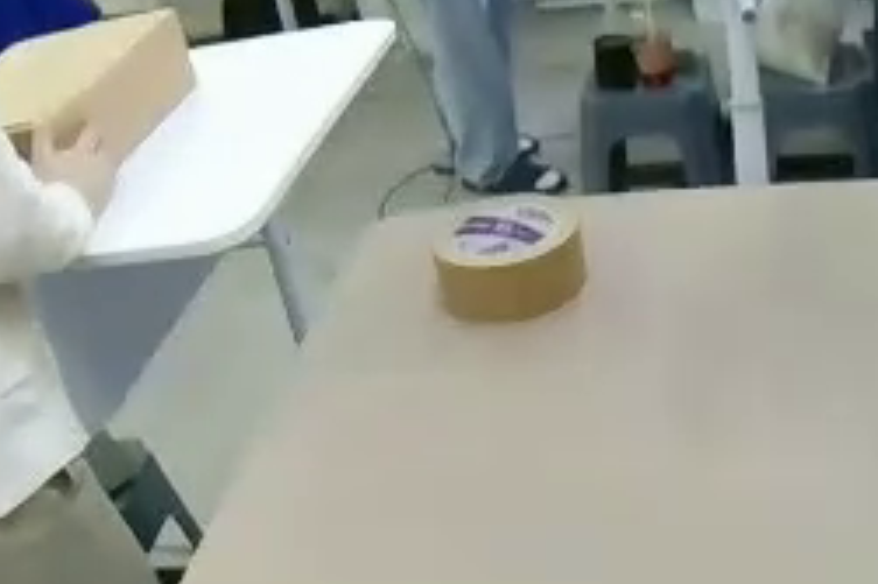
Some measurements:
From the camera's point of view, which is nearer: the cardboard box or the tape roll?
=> the tape roll
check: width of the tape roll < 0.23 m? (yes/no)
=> yes
